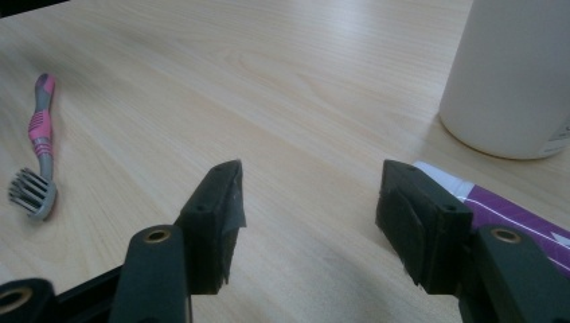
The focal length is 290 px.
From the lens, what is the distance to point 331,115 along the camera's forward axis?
0.666 feet

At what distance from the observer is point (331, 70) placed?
24.6 centimetres

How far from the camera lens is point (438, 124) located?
189 mm

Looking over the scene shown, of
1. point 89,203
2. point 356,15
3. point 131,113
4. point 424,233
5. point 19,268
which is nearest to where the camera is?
point 424,233

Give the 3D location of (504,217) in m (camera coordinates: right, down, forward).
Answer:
(0.066, 0.017, 0.087)

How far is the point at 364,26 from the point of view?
0.311 m

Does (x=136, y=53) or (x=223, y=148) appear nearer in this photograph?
(x=223, y=148)

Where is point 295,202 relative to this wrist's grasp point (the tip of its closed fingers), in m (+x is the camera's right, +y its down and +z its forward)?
(-0.003, 0.015, 0.040)

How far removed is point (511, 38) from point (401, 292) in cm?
11.8

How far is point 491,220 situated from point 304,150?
0.107 metres

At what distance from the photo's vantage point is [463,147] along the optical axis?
0.567ft

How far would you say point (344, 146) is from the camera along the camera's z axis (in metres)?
0.180

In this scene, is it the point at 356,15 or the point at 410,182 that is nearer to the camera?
the point at 410,182

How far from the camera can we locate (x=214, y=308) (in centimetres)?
11.7

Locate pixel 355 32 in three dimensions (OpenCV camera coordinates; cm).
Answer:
(7.3, -13.3, 30.1)

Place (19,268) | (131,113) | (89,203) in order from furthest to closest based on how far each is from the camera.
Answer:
(131,113), (89,203), (19,268)

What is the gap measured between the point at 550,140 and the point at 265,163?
0.148 meters

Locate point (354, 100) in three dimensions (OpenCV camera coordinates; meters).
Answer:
(0.051, -0.045, 0.214)

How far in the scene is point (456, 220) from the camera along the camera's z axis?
0.067 meters

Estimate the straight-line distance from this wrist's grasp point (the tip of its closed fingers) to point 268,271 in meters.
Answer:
0.046

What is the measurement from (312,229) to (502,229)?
8.4cm

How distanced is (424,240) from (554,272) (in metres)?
0.024

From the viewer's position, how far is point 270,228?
0.466ft

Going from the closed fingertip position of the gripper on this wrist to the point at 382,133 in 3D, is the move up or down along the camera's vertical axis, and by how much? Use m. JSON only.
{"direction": "up", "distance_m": 0.024}

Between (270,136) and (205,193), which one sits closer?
(205,193)

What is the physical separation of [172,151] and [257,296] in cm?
10.9

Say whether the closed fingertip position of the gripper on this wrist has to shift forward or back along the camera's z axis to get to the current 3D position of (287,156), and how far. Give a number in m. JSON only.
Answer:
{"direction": "forward", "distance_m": 0.064}
